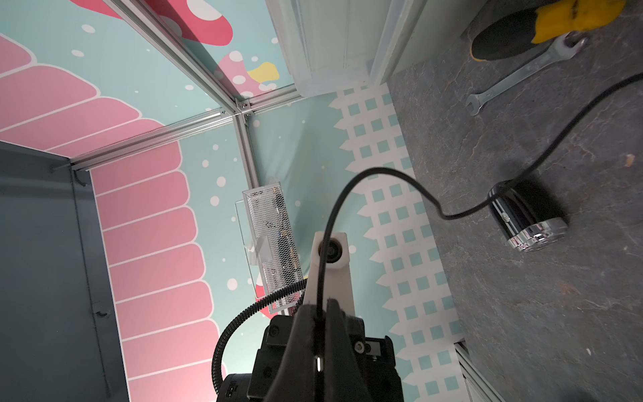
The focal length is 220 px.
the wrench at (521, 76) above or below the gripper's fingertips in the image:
above
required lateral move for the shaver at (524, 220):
right
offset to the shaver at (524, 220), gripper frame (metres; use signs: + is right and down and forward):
(0.207, 0.034, 0.129)
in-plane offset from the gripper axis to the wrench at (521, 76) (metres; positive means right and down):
(0.197, -0.087)
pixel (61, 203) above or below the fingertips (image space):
above
